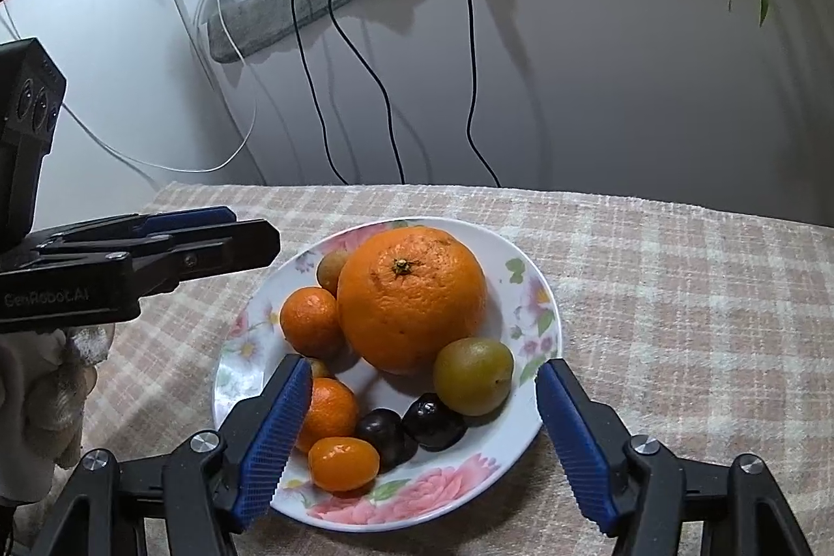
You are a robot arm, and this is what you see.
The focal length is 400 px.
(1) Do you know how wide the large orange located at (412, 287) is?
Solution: 6.9 centimeters
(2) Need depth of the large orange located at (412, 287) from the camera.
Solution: 16.7 centimeters
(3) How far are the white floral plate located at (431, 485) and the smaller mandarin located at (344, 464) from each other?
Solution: 3.4 centimeters
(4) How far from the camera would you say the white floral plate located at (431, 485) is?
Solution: 13.7 centimeters
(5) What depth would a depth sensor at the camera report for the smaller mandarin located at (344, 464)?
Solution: 13.8 centimeters
